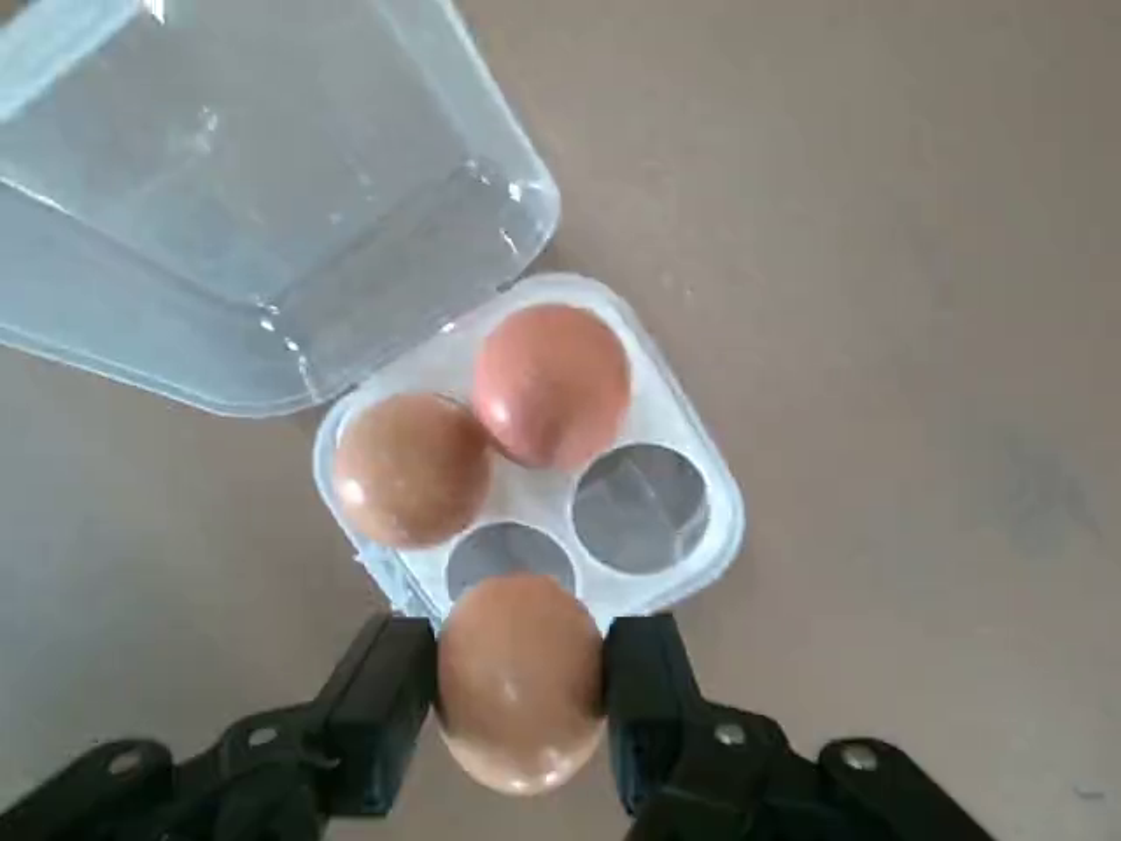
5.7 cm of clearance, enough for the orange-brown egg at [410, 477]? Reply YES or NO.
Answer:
YES
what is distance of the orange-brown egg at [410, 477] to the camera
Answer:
16.9 cm
